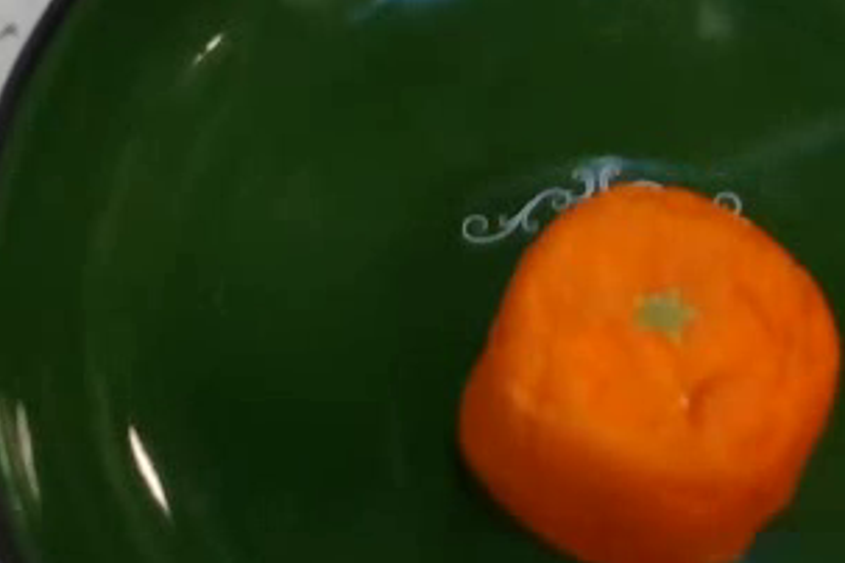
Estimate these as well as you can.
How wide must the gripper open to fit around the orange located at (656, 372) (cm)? Best guess: 5.6 centimetres.
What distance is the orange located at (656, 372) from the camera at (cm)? The orange located at (656, 372) sits about 27.0 centimetres away.
